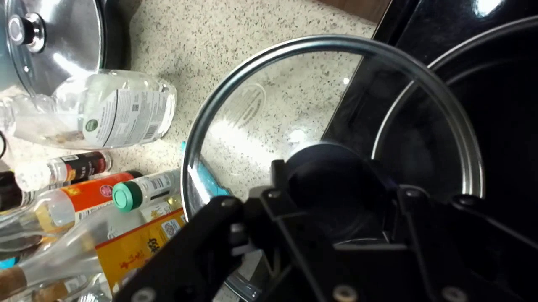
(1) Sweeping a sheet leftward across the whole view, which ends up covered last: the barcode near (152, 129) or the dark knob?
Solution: the dark knob
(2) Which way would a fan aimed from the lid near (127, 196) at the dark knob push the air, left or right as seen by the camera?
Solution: left
